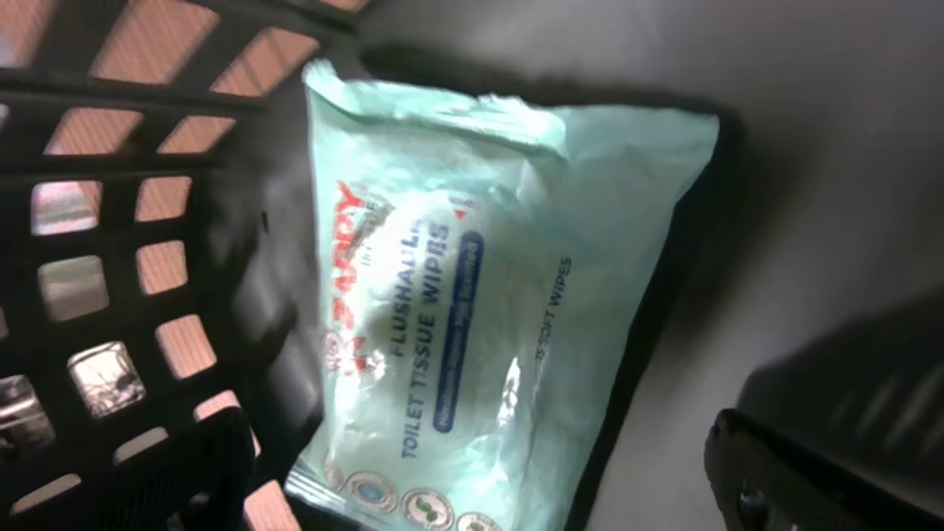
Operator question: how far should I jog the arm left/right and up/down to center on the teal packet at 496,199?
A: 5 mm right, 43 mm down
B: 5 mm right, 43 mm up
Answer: B
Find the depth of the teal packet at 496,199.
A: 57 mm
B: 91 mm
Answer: B
